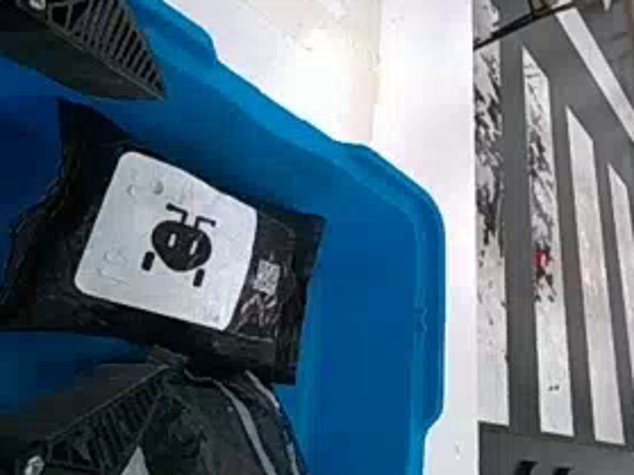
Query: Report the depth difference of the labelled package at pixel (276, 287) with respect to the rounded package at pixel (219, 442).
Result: 1.5 inches.
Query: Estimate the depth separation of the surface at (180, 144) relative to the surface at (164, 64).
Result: 1.6 inches.
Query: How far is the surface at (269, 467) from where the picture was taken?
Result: 7.8 inches.
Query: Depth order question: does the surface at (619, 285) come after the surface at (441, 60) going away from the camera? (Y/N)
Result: Y.
